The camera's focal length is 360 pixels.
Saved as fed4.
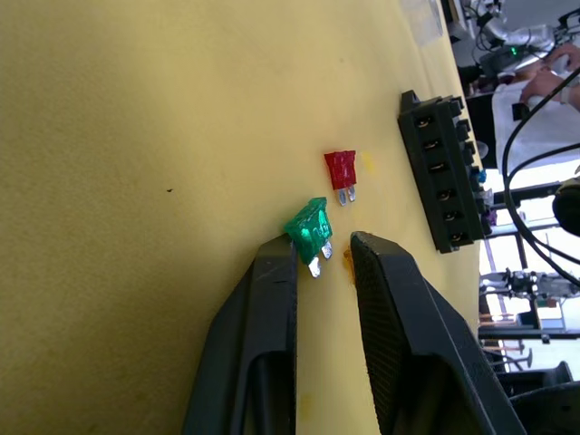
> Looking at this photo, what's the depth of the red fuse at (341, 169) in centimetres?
That's 13.3 cm.
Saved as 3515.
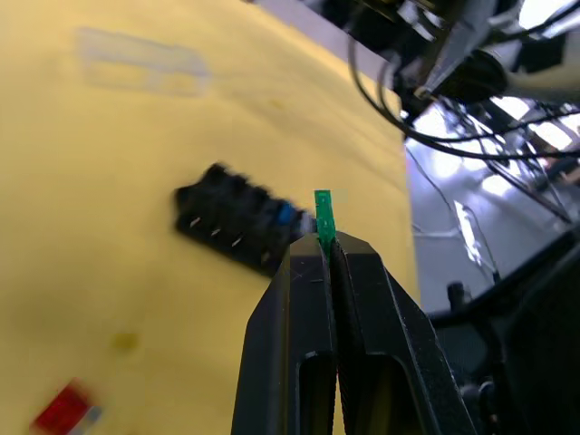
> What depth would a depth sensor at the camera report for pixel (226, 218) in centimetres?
Looks like 22.0 cm.
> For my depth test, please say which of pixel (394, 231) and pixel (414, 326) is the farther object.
That's pixel (394, 231).
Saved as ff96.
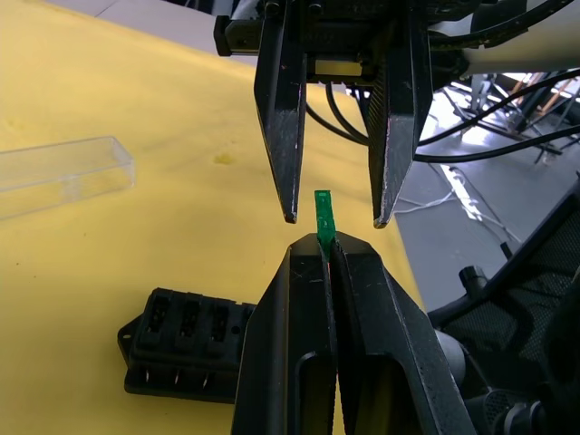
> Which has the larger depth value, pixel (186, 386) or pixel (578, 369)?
I think pixel (578, 369).
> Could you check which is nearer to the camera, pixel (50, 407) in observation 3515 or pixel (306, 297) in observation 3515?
Pixel (306, 297) in observation 3515.
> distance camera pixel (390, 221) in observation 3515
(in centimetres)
It's roughly 35.8 cm from the lens.
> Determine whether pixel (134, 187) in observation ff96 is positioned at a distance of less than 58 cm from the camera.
Yes.
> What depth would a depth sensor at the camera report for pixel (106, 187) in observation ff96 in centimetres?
Approximately 26.8 cm.
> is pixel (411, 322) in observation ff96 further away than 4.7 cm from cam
Yes.
